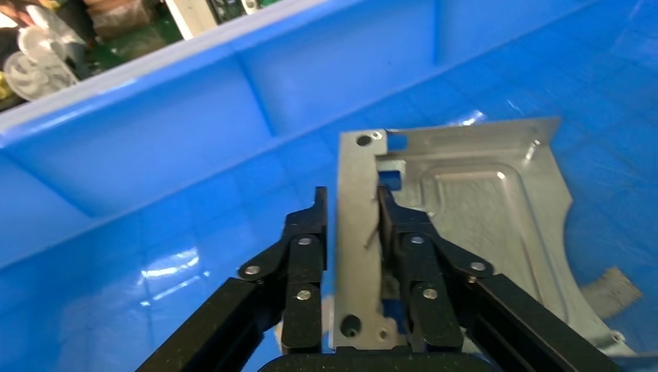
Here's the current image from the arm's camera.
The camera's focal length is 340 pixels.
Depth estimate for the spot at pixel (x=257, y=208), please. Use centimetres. 23
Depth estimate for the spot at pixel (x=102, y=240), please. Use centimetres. 24
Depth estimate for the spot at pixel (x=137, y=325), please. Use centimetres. 20
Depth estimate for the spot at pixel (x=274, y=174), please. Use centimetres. 24
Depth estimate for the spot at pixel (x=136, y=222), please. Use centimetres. 24
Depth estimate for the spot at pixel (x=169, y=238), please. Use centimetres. 23
